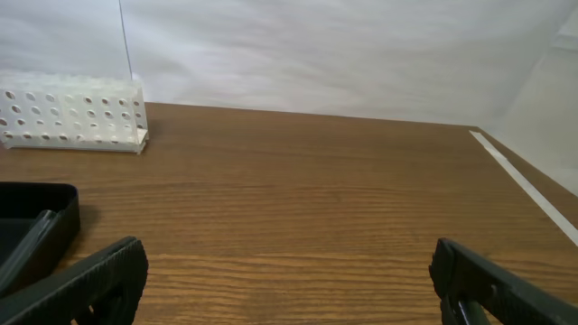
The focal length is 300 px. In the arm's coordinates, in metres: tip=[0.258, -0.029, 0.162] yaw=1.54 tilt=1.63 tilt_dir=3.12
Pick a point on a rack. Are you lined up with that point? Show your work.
Rack: at (73, 114)
Spot straight below the gripper: below the image
Error right in the image ≈ -0.302 m
Error up in the image ≈ 0.288 m
Image right, in the arm's axes = (cos(yaw), sin(yaw)) = (cos(1.54), sin(1.54)) = (0.031, 1.000)
Image up, in the arm's axes = (-sin(yaw), cos(yaw)) = (-1.000, 0.031)
Move = error right × image right + error up × image up = -0.302 × (0.031, 1.000) + 0.288 × (-1.000, 0.031) = (-0.297, -0.293) m
New position = tip + move = (0.258, -0.029) + (-0.297, -0.293) = (-0.039, -0.322) m
Length of the move = √((-0.297)² + (-0.293)²) = 0.417 m
Lined up (within 0.02 m)? 0.417 ≥ 0.02, so no
